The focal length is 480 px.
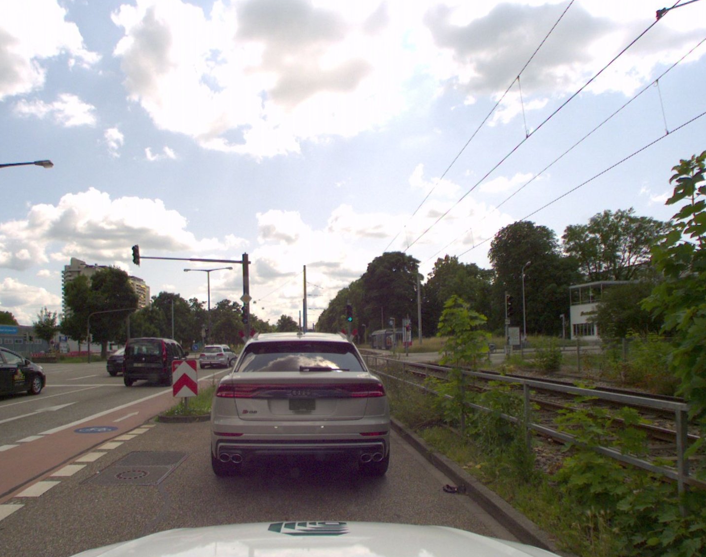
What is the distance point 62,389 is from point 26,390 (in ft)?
8.54

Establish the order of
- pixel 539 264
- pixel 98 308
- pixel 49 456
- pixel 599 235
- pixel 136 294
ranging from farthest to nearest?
pixel 599 235 > pixel 539 264 > pixel 136 294 > pixel 98 308 > pixel 49 456

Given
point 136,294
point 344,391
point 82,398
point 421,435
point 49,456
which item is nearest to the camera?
point 344,391

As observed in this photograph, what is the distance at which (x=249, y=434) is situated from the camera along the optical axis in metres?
4.51

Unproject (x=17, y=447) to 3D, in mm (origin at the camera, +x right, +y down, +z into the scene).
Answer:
(-4982, 2444, 6343)

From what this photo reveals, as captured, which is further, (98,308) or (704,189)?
(98,308)

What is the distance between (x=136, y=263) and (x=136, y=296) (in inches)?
1602

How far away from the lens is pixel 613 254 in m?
72.2

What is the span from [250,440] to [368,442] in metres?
1.17

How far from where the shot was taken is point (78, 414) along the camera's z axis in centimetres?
978

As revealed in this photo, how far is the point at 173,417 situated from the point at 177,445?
2.50 metres

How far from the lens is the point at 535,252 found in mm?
72868

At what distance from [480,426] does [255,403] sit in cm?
294

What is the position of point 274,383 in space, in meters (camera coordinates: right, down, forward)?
(-0.80, 1.04, 4.66)

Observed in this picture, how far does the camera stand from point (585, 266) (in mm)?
73872

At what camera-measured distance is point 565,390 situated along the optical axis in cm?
430

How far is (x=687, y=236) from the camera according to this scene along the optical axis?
3.19 m

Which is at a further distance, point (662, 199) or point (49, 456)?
point (49, 456)

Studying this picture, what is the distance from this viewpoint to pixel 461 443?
618 cm

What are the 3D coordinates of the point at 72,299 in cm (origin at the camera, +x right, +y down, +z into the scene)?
(-3366, 244, 5398)

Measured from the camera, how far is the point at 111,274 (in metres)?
57.7

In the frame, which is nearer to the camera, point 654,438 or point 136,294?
point 654,438

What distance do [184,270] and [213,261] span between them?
34.5 meters
